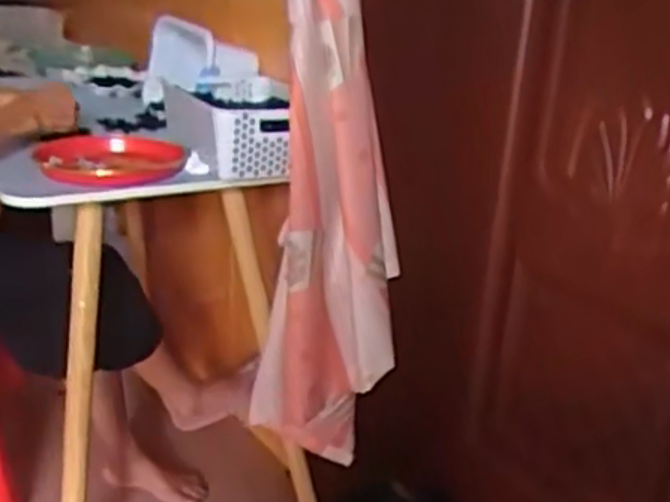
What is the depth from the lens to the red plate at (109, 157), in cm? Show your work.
Edge pixels: (31, 156), (187, 156)
True size across the line of sight ≈ 23.6 cm
Apparent size = 187 - 31 = 156 px
Focal length ≈ 850 px
Distance from the camera = focal length * true size / apparent size = 850 * 23.6 / 156 = 128.6 cm
